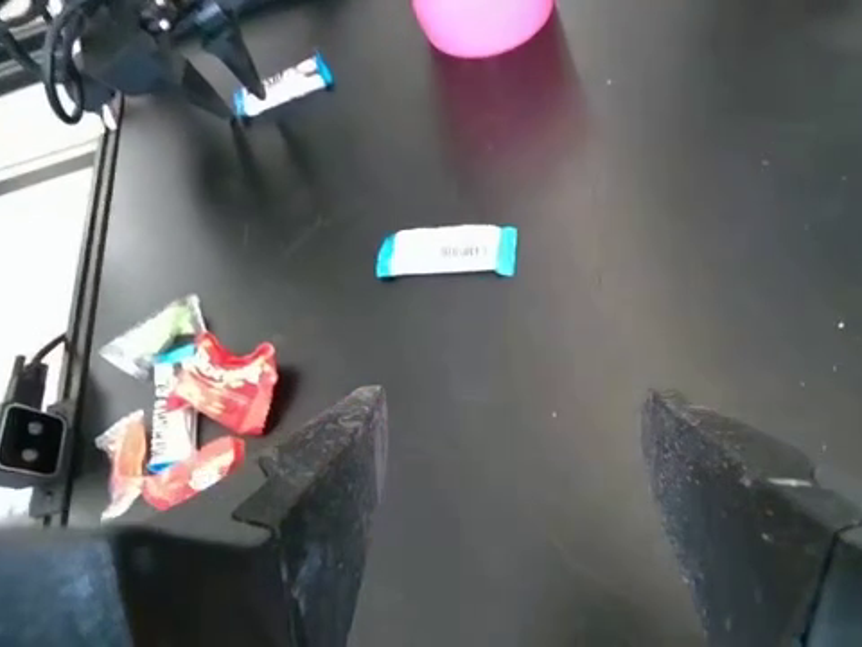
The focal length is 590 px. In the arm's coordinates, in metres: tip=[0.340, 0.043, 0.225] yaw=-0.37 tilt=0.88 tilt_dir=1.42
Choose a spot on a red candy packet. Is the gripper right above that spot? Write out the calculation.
Red candy packet: pixel (227, 383)
Spot straight below the gripper: (586, 555)
Gap right in the picture ≈ -0.211 m
Gap up in the picture ≈ 0.103 m
Picture right, in the arm's axes = (cos(yaw), sin(yaw)) = (cos(-0.37), sin(-0.37)) = (0.932, -0.362)
Picture up, in the arm's axes = (-sin(yaw), cos(yaw)) = (0.362, 0.932)
Move = gap right × picture right + gap up × picture up = -0.211 × (0.932, -0.362) + 0.103 × (0.362, 0.932) = (-0.159, 0.172) m
Goal = tip + move = (0.340, 0.043) + (-0.159, 0.172) = (0.181, 0.215) m
Length of the move = √((-0.159)² + 0.172²) = 0.234 m
Lined up (within 0.02 m)? 0.234 ≥ 0.02, so no
